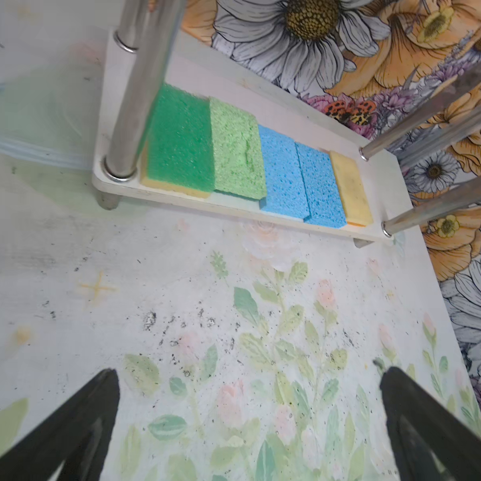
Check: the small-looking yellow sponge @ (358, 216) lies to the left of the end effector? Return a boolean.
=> false
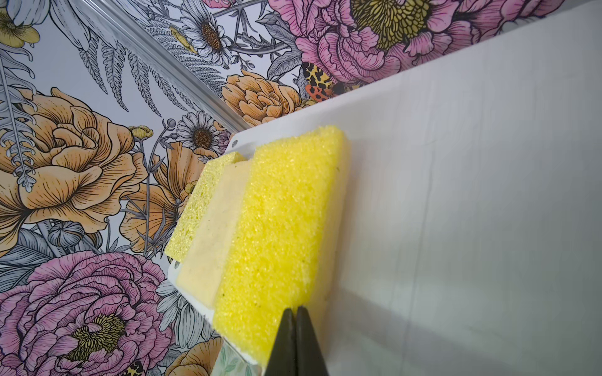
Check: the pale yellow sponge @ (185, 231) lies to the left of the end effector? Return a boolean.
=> true
